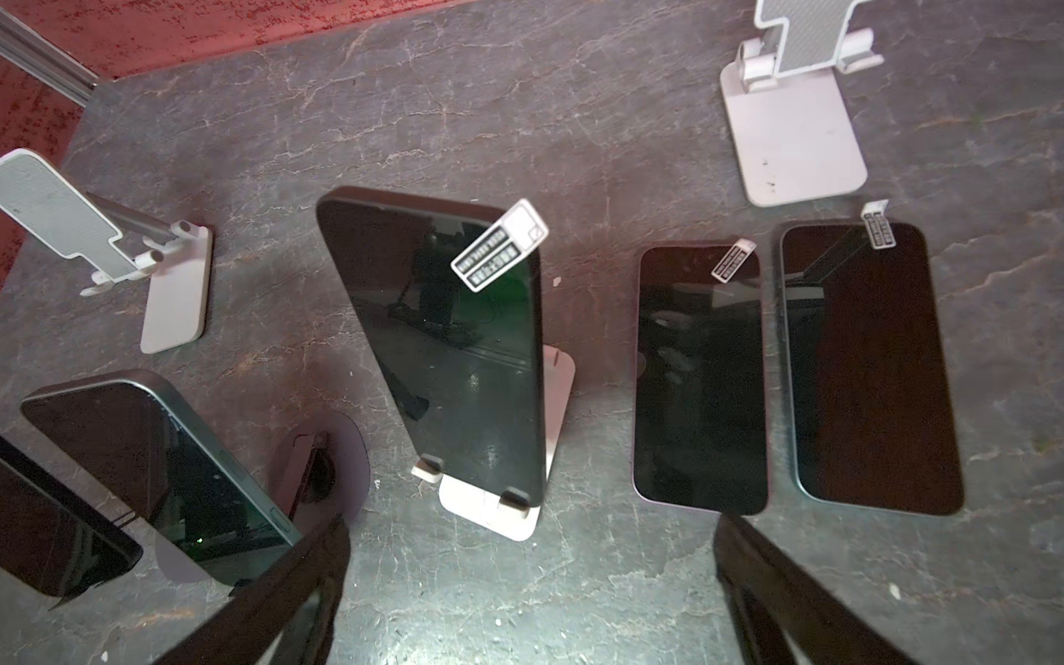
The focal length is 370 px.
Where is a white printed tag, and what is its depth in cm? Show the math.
Position in the image: (518, 231)
Edge pixels: (486, 230), (515, 263)
Span in the image = sqrt((515 - 486)^2 + (263 - 230)^2) = 44 px
Actual span ≈ 1.0 cm
Distance = focal length * actual span / span in the image = 370 * 1.0 / 44 = 8.4 cm
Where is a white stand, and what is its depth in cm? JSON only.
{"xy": [471, 502], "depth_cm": 23.4}
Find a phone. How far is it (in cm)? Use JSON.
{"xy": [700, 451], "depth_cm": 21.1}
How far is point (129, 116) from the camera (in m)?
0.467
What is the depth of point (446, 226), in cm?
9.6
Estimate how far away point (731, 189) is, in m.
0.255
